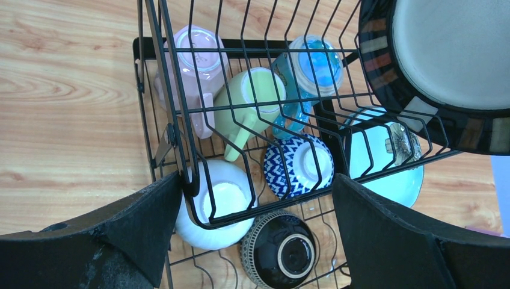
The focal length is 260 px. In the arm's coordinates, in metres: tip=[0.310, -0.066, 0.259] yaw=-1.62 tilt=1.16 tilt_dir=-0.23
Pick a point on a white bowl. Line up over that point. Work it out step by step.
White bowl: pixel (229, 177)
Where the gripper would land: (203, 192)
Error right in the image: about 0.032 m
Error up in the image: about 0.019 m
Image right, in the arm's axes = (cos(yaw), sin(yaw)) = (cos(-1.62), sin(-1.62)) = (-0.049, -0.999)
Image up, in the arm's axes = (-sin(yaw), cos(yaw)) = (0.999, -0.049)
Move = error right * image right + error up * image up = 0.032 * (-0.049, -0.999) + 0.019 * (0.999, -0.049) = (0.017, -0.033) m
Goal = tip + move = (0.310, -0.066) + (0.017, -0.033) = (0.327, -0.099) m
Distance to move = sqrt(0.017^2 + (-0.033)^2) = 0.037 m
Lined up already (within 0.02 m)? 0.037 >= 0.02, so no
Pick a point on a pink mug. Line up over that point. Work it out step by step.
Pink mug: pixel (209, 68)
Where the gripper would land: (203, 192)
Error right in the image: about -0.012 m (measured parallel to the ground, though from here the point appears right of the landing spot)
Error up in the image: about 0.123 m
Image right, in the arm's axes = (cos(yaw), sin(yaw)) = (cos(-1.62), sin(-1.62)) = (-0.049, -0.999)
Image up, in the arm's axes = (-sin(yaw), cos(yaw)) = (0.999, -0.049)
Move = error right * image right + error up * image up = -0.012 * (-0.049, -0.999) + 0.123 * (0.999, -0.049) = (0.123, 0.006) m
Goal = tip + move = (0.310, -0.066) + (0.123, 0.006) = (0.433, -0.060) m
Distance to move = sqrt(0.123^2 + 0.006^2) = 0.123 m
Lined up already (within 0.02 m)? 0.123 >= 0.02, so no
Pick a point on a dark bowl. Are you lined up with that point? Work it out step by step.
Dark bowl: pixel (278, 244)
Where the gripper would land: (203, 192)
Error right in the image: about 0.100 m
Error up in the image: about -0.061 m
Image right, in the arm's axes = (cos(yaw), sin(yaw)) = (cos(-1.62), sin(-1.62)) = (-0.049, -0.999)
Image up, in the arm's axes = (-sin(yaw), cos(yaw)) = (0.999, -0.049)
Move = error right * image right + error up * image up = 0.100 * (-0.049, -0.999) + (-0.061) * (0.999, -0.049) = (-0.066, -0.097) m
Goal = tip + move = (0.310, -0.066) + (-0.066, -0.097) = (0.244, -0.163) m
Distance to move = sqrt((-0.066)^2 + (-0.097)^2) = 0.117 m
Lined up (within 0.02 m)? 0.117 >= 0.02, so no
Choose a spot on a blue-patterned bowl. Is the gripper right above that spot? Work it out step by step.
Blue-patterned bowl: pixel (298, 155)
Where the gripper would land: (203, 192)
Error right in the image: about 0.134 m
Error up in the image: about 0.058 m
Image right, in the arm's axes = (cos(yaw), sin(yaw)) = (cos(-1.62), sin(-1.62)) = (-0.049, -0.999)
Image up, in the arm's axes = (-sin(yaw), cos(yaw)) = (0.999, -0.049)
Move = error right * image right + error up * image up = 0.134 * (-0.049, -0.999) + 0.058 * (0.999, -0.049) = (0.051, -0.137) m
Goal = tip + move = (0.310, -0.066) + (0.051, -0.137) = (0.361, -0.203) m
Distance to move = sqrt(0.051^2 + (-0.137)^2) = 0.146 m
Lined up (within 0.02 m)? 0.146 >= 0.02, so no
